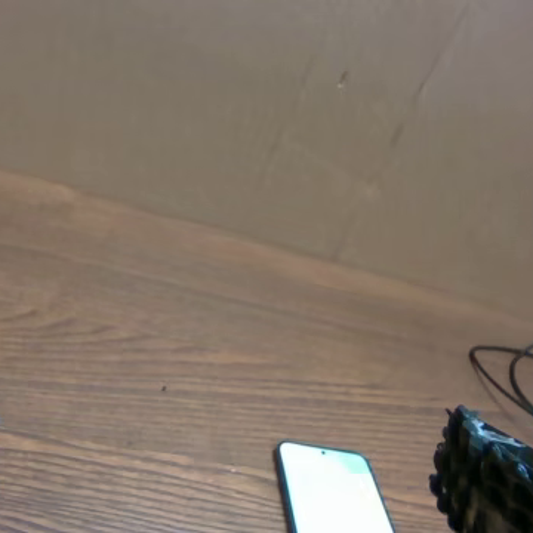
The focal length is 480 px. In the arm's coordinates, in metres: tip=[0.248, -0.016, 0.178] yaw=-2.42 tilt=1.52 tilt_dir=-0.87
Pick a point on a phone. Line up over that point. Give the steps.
Phone: pixel (330, 493)
Spot straight below the gripper: below the image
Error right in the image ~ 0.150 m
Error up in the image ~ 0.144 m
Image right, in the arm's axes = (cos(yaw), sin(yaw)) = (cos(-2.42), sin(-2.42)) = (-0.751, -0.661)
Image up, in the arm's axes = (-sin(yaw), cos(yaw)) = (0.661, -0.751)
Move = error right * image right + error up * image up = 0.150 * (-0.751, -0.661) + 0.144 * (0.661, -0.751) = (-0.017, -0.207) m
Goal = tip + move = (0.248, -0.016) + (-0.017, -0.207) = (0.231, -0.223) m
Distance to move = sqrt((-0.017)**2 + (-0.207)**2) = 0.208 m
Lined up before the move (within 0.02 m)? 0.208 >= 0.02, so no
